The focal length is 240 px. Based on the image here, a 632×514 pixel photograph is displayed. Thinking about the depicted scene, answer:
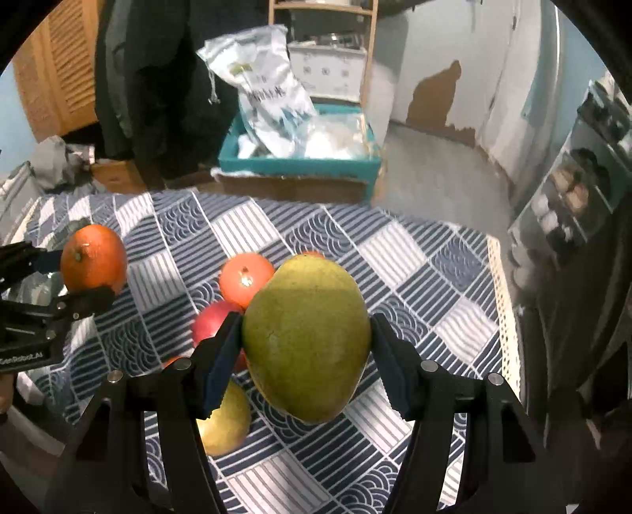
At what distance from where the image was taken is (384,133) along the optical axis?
3.359 ft

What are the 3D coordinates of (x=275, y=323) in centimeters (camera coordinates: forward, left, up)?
(9.5, 1.2, -2.7)

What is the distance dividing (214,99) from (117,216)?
0.330 meters

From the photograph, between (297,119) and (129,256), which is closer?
(129,256)

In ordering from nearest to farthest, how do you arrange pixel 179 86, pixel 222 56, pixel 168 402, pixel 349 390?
pixel 168 402
pixel 349 390
pixel 222 56
pixel 179 86

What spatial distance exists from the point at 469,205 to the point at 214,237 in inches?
45.05

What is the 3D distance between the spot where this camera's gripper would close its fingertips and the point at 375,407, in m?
0.174

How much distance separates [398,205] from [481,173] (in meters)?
0.794

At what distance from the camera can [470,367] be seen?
0.226m

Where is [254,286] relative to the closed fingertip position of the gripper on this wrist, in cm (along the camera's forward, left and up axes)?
(12.2, 5.5, 0.4)

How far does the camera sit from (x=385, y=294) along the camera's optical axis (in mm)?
299

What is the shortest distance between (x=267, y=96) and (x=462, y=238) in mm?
491

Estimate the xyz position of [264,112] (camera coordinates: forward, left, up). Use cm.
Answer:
(47.6, 9.3, 32.3)

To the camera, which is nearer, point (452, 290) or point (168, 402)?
point (168, 402)

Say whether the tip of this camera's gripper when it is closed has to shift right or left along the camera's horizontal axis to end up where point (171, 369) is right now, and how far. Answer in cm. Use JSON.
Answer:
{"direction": "left", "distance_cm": 4.7}

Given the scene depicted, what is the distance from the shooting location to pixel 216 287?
0.296m

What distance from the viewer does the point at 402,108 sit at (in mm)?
1292

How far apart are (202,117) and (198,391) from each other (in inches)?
26.93

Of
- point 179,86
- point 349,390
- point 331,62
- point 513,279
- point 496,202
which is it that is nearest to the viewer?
point 349,390

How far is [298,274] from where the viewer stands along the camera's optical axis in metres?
0.109

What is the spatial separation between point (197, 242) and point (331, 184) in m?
0.320

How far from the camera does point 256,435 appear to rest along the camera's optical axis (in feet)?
0.644

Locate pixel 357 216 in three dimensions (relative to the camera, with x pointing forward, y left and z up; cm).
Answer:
(34.1, -7.4, 5.6)

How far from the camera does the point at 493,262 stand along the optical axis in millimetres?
295

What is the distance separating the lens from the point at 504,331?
23.6 centimetres

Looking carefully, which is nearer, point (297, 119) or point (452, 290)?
point (452, 290)

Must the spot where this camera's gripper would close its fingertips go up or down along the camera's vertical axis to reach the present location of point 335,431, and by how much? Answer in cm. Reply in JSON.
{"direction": "down", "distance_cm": 14.6}
